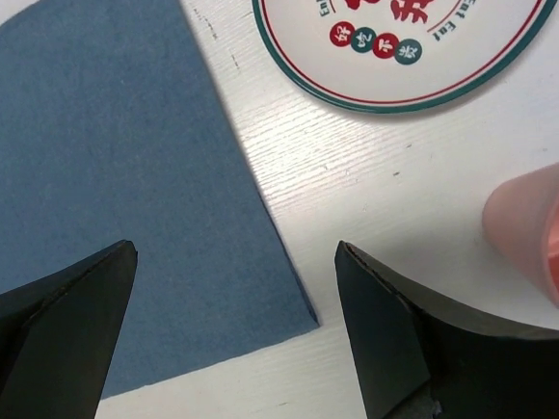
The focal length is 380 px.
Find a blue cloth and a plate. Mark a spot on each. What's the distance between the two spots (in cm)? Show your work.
Blue cloth: pixel (89, 139), depth ≈ 34.9 cm
Plate: pixel (371, 42), depth ≈ 27.5 cm
Offset across the image ≈ 24.6 cm
Depth offset = 34.9 − 27.5 = 7.4 cm
Total distance = √(offset across the image² + depth offset²) = √(24.6² + 7.4²) = 25.7 cm
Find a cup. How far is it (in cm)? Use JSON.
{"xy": [521, 209], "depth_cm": 19.0}
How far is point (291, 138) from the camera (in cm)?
29.9
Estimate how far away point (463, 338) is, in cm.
6.3
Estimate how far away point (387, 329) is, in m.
0.097
